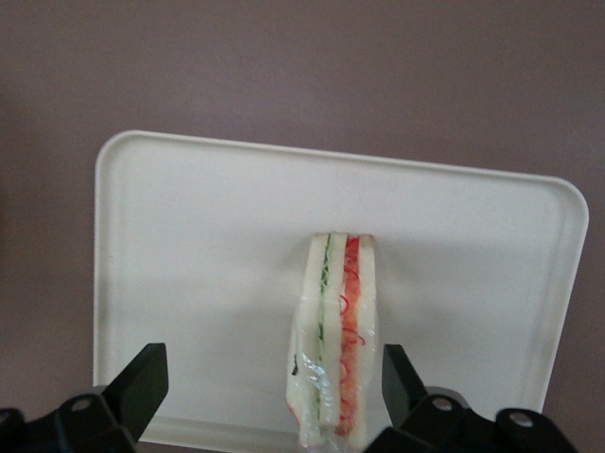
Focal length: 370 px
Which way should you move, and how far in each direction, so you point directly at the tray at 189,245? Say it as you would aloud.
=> eight centimetres left and two centimetres up
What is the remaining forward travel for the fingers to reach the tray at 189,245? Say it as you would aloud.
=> fourteen centimetres
